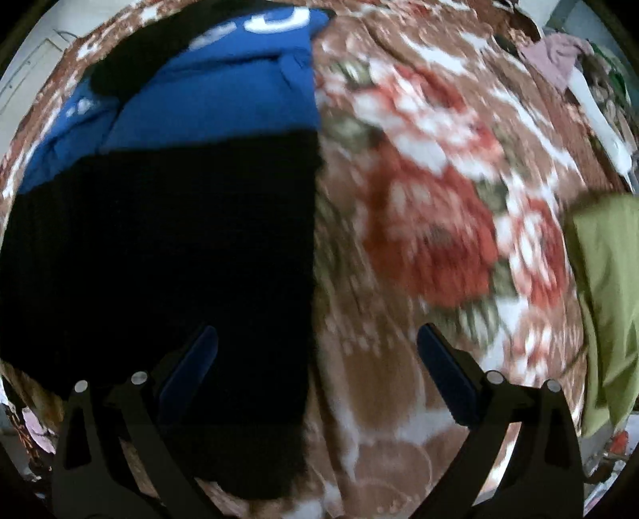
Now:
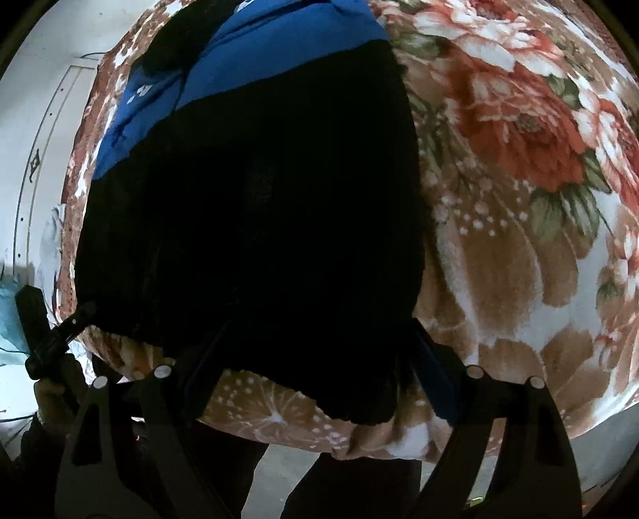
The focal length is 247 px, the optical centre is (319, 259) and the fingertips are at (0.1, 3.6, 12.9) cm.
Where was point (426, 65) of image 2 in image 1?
[350, 160]
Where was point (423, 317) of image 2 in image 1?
[313, 418]
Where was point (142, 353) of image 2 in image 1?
[51, 403]
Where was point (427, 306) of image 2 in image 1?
[315, 410]
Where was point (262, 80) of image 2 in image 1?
[187, 147]
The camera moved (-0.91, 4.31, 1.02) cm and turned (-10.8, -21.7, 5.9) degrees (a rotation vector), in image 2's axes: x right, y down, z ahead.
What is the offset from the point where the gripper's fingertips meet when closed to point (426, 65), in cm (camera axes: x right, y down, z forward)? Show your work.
Match in image 1: (350, 160)
Lens distortion: too large to triangulate
Depth ≈ 14.8 cm
Right of the camera ≈ 9.3 cm
Down from the camera ≈ -16.8 cm
Offset = (right, down, depth) - fingertips = (9.3, -16.8, 14.8) - (0.1, 3.6, 12.9) = (9.2, -20.4, 1.9) cm
Would closing now pinch that exact spot? no
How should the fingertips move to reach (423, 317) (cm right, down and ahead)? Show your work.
Match in image 1: (313, 418)
Lens distortion: too large to triangulate
Depth ≈ 13.6 cm
Right of the camera ≈ 6.3 cm
Down from the camera ≈ 3.5 cm
Offset = (right, down, depth) - fingertips = (6.3, 3.5, 13.6) - (0.1, 3.6, 12.9) = (6.2, -0.1, 0.7) cm
Would closing now pinch that exact spot? no
